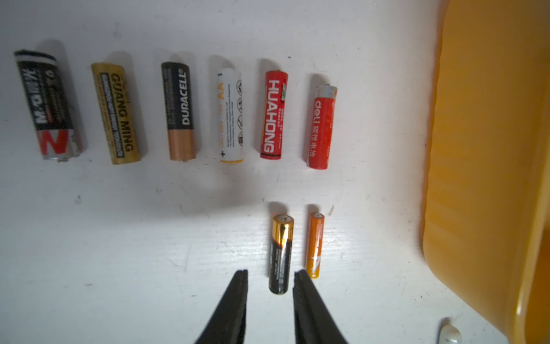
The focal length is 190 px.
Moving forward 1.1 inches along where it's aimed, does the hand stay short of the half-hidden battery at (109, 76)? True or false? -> true
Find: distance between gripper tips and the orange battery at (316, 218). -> Around 2 inches to the orange battery at (316, 218).
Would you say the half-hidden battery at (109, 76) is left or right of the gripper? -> That's left.
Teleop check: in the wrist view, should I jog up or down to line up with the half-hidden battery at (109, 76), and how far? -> Offset is 3 inches up.
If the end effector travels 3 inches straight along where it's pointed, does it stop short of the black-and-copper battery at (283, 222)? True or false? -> false
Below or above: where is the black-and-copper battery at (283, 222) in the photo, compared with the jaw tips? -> In the photo, the black-and-copper battery at (283, 222) is above the jaw tips.
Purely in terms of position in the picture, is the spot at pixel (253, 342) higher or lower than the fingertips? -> In the picture, the spot at pixel (253, 342) appears lower than the fingertips.
